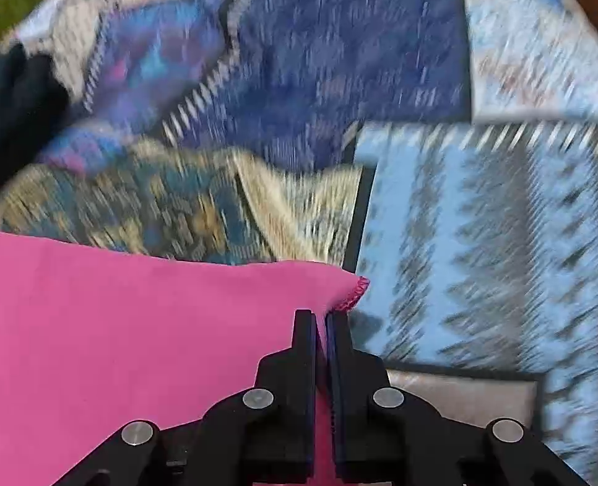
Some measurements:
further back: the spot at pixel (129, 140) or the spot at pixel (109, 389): The spot at pixel (129, 140)
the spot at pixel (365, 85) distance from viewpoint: 25.2 centimeters
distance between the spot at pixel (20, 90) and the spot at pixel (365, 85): 28.6 centimeters
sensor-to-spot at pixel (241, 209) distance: 22.1 centimeters
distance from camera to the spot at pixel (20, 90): 24.3 centimeters
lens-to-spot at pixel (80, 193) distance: 20.2 centimeters
